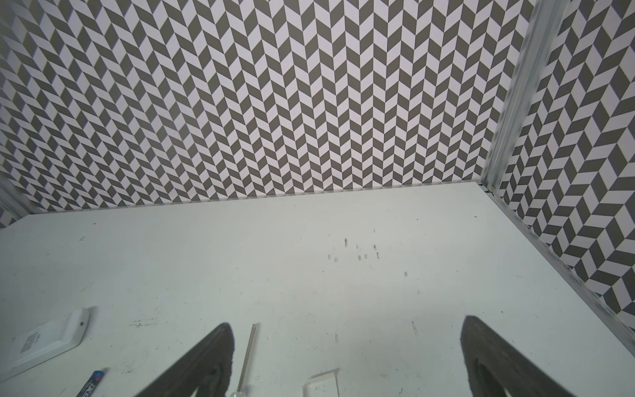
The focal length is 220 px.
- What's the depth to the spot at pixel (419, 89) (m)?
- 0.429 metres
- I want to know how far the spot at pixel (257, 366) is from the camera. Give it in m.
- 0.255 metres
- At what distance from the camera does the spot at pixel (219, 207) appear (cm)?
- 49.8 centimetres
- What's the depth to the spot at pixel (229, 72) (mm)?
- 406 millimetres
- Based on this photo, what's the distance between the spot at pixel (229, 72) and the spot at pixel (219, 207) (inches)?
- 10.2 inches
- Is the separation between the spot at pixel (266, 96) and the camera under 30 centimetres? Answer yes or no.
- no
